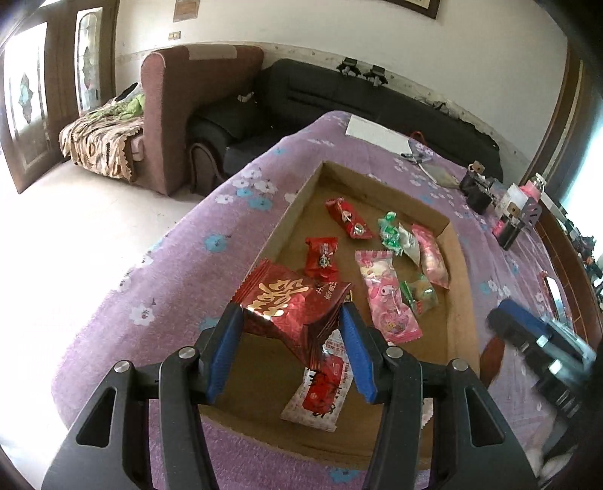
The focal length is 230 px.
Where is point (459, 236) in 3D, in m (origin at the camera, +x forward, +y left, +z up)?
(0.310, -0.280, 0.018)

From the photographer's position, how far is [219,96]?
1.16 m

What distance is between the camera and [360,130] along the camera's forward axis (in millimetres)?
534

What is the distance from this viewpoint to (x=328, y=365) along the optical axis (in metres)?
0.14

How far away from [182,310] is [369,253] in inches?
6.69

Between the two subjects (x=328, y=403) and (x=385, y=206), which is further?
(x=385, y=206)

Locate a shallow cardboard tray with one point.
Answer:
(298, 211)

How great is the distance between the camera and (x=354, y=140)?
1.554 ft

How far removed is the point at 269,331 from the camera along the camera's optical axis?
10.7 cm

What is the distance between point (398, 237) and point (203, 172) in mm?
1283

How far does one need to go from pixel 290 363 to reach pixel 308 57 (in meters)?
1.84

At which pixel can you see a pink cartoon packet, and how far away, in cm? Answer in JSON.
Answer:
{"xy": [388, 298], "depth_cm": 18.2}

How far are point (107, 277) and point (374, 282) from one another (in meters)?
1.19

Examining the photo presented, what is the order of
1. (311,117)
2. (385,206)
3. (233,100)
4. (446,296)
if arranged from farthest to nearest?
1. (311,117)
2. (233,100)
3. (385,206)
4. (446,296)

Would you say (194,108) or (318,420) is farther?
(194,108)

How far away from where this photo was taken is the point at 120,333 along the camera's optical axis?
127 millimetres

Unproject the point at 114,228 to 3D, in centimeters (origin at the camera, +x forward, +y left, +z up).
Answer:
(106.9, 101.8, 11.1)

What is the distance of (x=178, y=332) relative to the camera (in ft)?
0.47

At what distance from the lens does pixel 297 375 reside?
14.4cm

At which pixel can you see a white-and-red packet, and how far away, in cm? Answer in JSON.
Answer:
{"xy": [320, 392], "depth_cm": 12.7}
